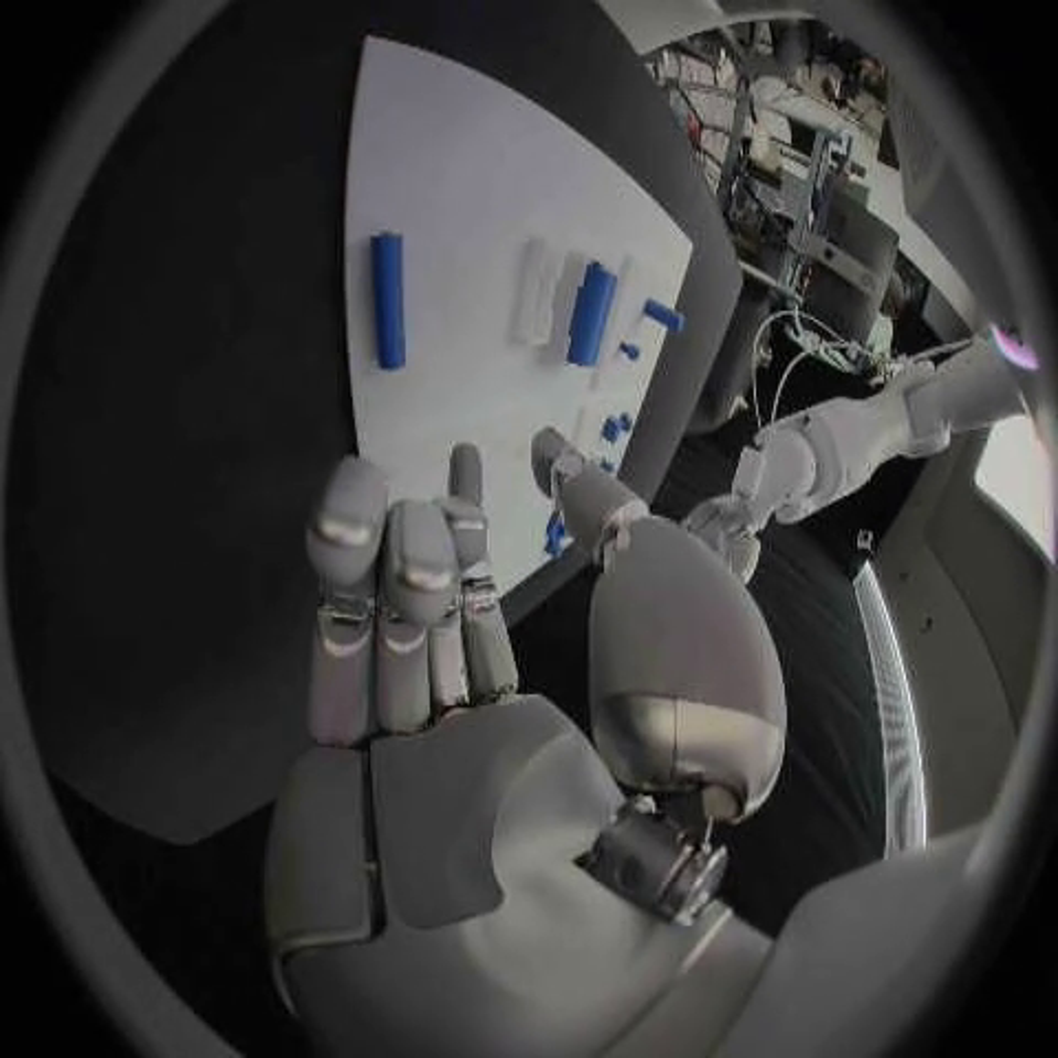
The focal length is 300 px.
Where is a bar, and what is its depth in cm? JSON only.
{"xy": [389, 298], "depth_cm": 10.6}
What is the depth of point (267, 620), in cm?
15.7
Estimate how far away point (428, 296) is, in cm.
13.3
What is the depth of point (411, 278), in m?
0.121
